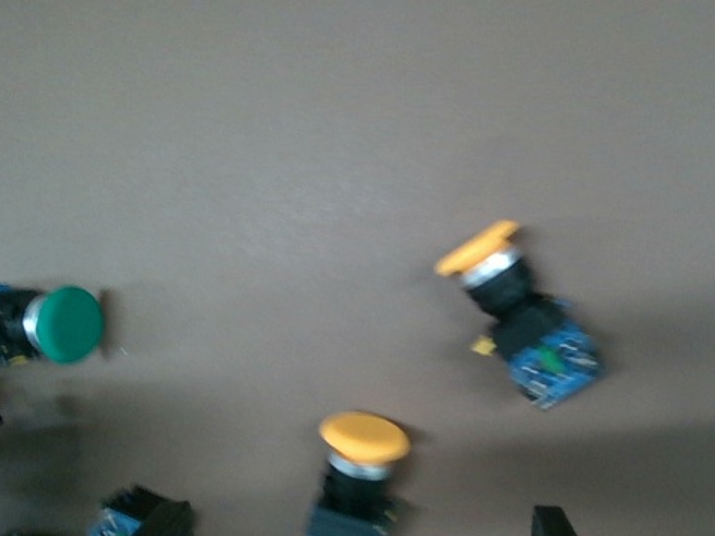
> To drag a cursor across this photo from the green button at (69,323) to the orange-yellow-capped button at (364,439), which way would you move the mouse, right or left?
Right
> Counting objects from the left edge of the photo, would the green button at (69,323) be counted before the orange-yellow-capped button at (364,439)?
Yes
